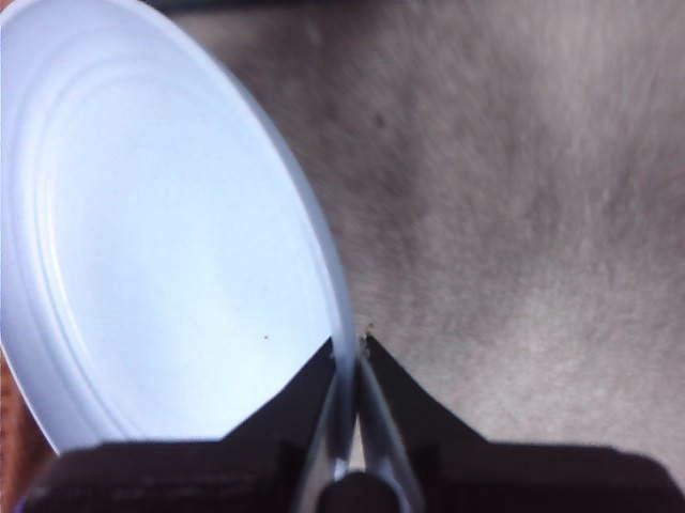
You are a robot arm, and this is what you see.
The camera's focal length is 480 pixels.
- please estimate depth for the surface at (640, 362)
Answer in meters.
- Close to 0.17 meters.
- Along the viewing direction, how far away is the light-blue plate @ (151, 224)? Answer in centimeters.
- Its depth is about 18 centimeters.
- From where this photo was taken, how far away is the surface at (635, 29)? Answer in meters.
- Maybe 0.17 meters.
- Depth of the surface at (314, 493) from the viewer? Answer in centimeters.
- 9 centimeters.
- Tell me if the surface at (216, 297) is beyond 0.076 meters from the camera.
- Yes.
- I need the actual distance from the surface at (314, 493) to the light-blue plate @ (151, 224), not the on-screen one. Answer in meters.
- ~0.13 meters
